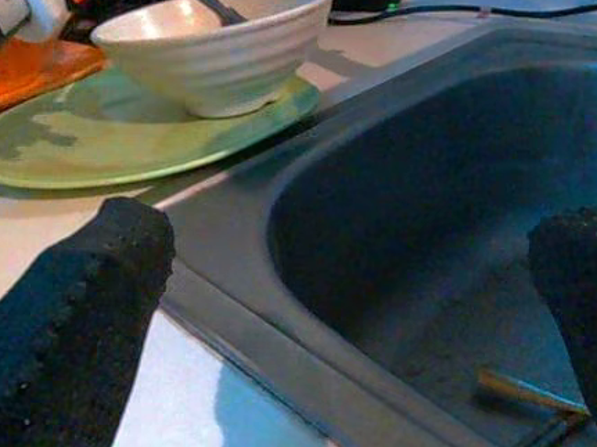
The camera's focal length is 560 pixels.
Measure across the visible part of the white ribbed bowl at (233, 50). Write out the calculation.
Actual span ≈ 12.0 cm
Opposite edges: (126, 73), (320, 33)
Span in the image = √((320 − 126)² + (73 − 33)²) = 198 px
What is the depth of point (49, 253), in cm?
7.7
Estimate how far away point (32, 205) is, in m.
0.306
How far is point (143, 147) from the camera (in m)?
0.345
